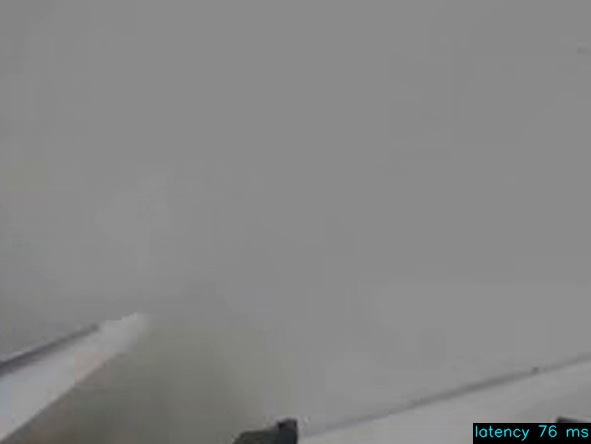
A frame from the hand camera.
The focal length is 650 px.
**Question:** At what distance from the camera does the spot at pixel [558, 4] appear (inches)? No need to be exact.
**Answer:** 25 inches

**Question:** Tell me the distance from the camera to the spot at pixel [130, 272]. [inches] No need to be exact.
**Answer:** 30 inches

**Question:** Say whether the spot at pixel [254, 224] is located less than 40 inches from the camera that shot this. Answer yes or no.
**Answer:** Yes

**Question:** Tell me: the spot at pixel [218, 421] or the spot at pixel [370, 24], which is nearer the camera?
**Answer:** The spot at pixel [370, 24]

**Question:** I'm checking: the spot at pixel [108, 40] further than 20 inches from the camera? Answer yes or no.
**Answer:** Yes

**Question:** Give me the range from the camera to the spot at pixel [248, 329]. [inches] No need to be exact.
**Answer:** 30 inches

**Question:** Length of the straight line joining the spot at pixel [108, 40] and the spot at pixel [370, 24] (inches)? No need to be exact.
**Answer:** 11 inches

